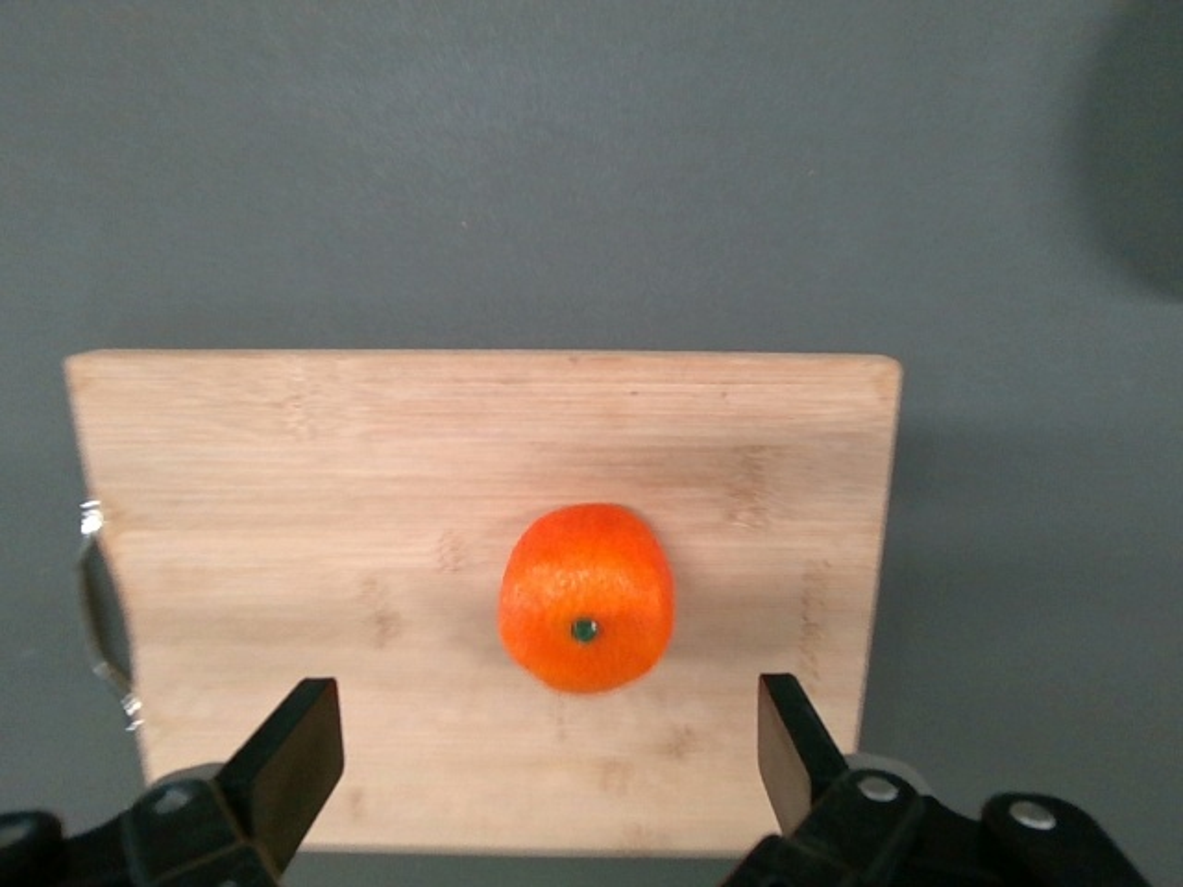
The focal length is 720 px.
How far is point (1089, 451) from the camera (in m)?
0.303
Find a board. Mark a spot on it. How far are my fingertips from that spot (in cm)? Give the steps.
Where the fingertips would meet: at (552, 722), depth ~ 16.4 cm
Board: at (333, 481), depth ~ 29.7 cm
Ahead = object depth - fingertip depth = 29.7 - 16.4 = 13.3 cm
Right of the fingertips ~ -9.9 cm
Down from the fingertips ~ -5.0 cm
Distance = sqrt(ahead**2 + right**2 + down**2) = sqrt(13.3**2 + (-9.9)**2 + (-5.0)**2) = 17.3 cm
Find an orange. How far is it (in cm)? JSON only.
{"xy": [586, 597], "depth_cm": 25.0}
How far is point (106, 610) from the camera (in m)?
0.323
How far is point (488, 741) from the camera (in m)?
0.331
